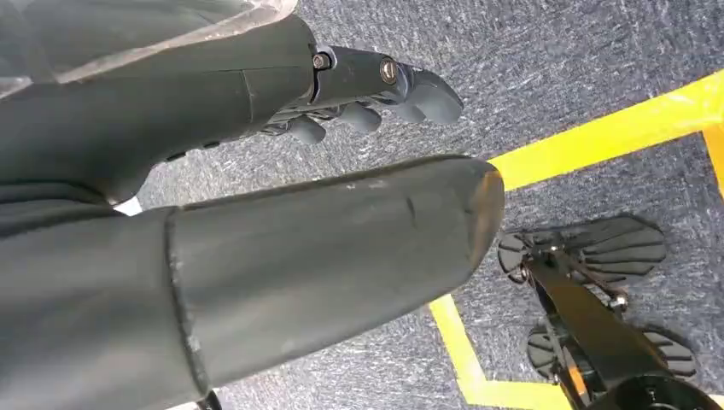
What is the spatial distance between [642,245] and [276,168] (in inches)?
29.20

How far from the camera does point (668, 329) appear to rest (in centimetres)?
53.7

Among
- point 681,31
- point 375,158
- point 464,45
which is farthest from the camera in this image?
point 375,158

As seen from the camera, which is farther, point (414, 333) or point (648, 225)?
point (414, 333)

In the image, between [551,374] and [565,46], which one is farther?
[551,374]

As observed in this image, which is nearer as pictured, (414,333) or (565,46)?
(565,46)

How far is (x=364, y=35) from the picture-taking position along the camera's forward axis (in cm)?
66.5

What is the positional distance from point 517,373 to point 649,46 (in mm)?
580

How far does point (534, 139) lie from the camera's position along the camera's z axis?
563mm

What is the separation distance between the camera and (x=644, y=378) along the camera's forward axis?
26.1 centimetres

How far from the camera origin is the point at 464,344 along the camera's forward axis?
2.474 feet

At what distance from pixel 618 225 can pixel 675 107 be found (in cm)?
16.8

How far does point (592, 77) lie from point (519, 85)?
0.312ft

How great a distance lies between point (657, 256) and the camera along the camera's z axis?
50.8 centimetres

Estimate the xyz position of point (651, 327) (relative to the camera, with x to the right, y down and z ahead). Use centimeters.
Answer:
(42.2, 17.5, 54.8)

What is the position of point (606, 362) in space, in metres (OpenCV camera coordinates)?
(0.189, 0.121, 0.292)

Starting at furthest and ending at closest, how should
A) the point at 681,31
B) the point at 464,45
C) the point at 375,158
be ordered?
the point at 375,158 → the point at 464,45 → the point at 681,31

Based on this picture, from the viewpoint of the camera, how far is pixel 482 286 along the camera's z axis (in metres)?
0.691

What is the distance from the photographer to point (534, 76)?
539 millimetres

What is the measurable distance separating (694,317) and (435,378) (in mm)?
495

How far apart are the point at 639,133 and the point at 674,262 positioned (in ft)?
0.616

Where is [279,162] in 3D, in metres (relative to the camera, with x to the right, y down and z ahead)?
(-0.221, -0.117, 0.887)

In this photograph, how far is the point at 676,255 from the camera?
19.89 inches
